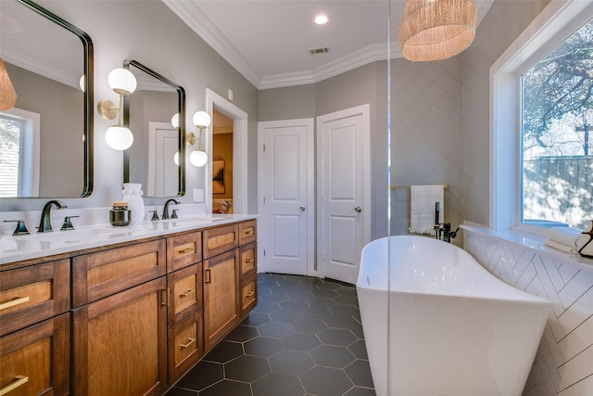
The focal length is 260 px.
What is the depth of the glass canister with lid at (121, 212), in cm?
142.5
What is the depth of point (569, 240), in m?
1.073
